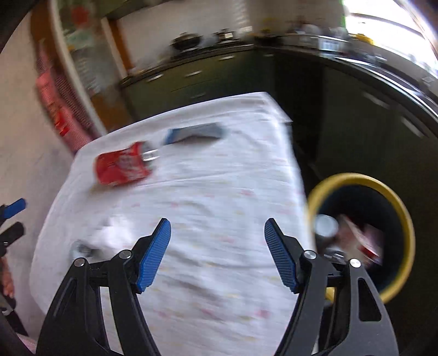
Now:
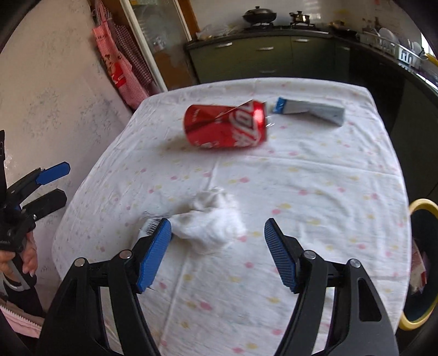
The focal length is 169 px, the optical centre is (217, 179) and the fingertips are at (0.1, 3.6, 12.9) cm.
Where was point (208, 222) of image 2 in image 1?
[101, 235]
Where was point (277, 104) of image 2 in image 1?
[168, 136]
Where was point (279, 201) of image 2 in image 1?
[156, 215]
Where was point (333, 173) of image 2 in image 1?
[202, 183]
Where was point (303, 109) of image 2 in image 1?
[188, 134]
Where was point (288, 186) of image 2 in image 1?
[164, 203]
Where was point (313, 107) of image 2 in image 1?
[197, 129]
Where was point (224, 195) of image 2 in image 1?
[117, 217]
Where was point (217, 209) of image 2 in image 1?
[109, 227]
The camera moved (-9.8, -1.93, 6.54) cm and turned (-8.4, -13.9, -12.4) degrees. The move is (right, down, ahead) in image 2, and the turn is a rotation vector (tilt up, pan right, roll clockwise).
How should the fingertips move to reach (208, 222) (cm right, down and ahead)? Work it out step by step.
Same point in image 1: (101, 235)
Lens distortion: too large to triangulate
Depth: about 13.0 cm
Right of the camera = (x - centre x) * depth / focal length = (208 - 217) * 13.0 / 169 = -0.7 cm
Down from the camera = (y - centre y) * depth / focal length = (222 - 179) * 13.0 / 169 = 3.3 cm
From the fingertips = (right, down, depth) - fingertips = (-0.7, 3.3, 13.0) - (0.1, 3.6, 12.9) = (-0.8, -0.3, 0.1) cm
If I closed now, would that point be between the fingertips? yes
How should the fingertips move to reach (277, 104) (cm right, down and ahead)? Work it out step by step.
Same point in image 1: (168, 136)
Lens distortion: too large to triangulate
Depth: about 26.3 cm
Right of the camera: about 10.6 cm
Down from the camera: about -13.1 cm
From the fingertips = (right, down, depth) - fingertips = (10.6, -13.1, 26.3) - (0.1, 3.6, 12.9) = (10.5, -16.7, 13.4) cm
If I closed now, would that point be between the fingertips? no
